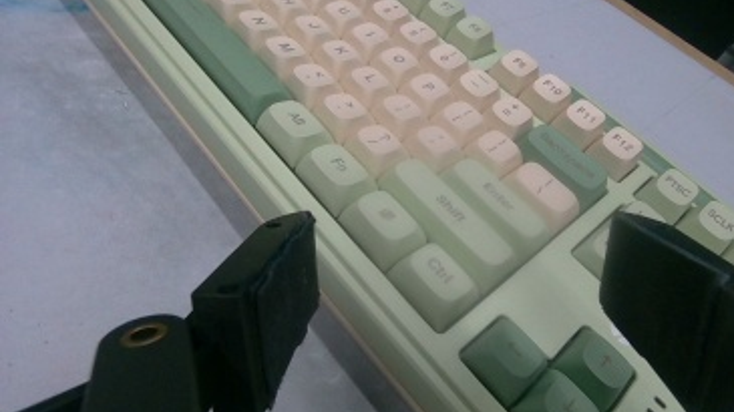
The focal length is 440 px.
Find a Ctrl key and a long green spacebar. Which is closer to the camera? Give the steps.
Ctrl key: pixel (427, 276), depth ≈ 12.3 cm
Long green spacebar: pixel (252, 89), depth ≈ 14.8 cm
Compare the depths: 12.3 < 14.8
Answer: Ctrl key
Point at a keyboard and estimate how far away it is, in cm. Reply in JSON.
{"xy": [371, 119], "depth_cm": 15.6}
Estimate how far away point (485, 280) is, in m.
0.130
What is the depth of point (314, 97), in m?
0.155
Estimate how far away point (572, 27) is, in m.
0.333
